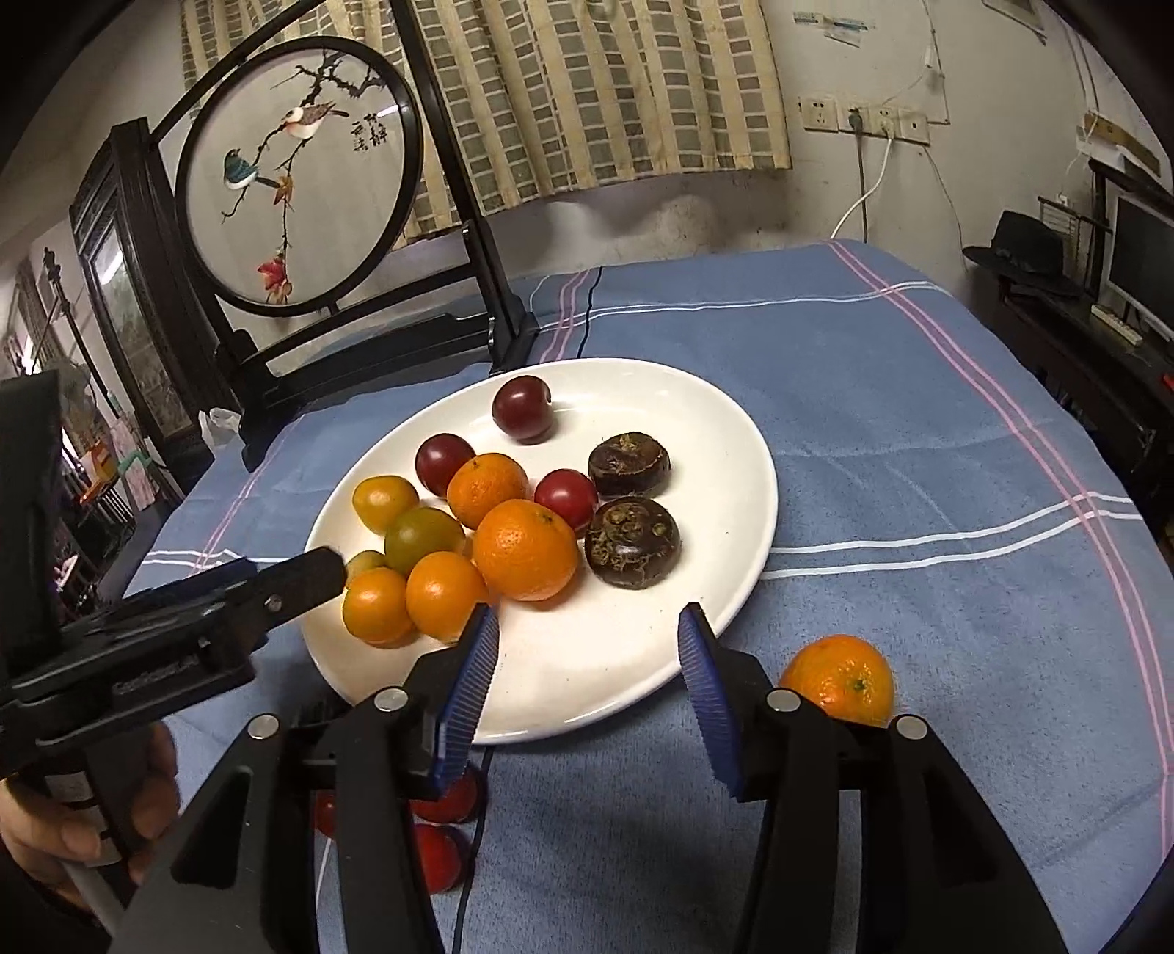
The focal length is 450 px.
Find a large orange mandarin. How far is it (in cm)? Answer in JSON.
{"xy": [523, 548], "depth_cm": 17.9}
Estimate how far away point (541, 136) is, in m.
0.741
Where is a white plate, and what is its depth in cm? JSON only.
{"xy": [580, 660], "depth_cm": 17.7}
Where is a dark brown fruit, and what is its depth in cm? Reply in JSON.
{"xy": [633, 538], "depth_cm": 19.2}
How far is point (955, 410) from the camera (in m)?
0.222
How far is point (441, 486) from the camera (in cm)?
25.4
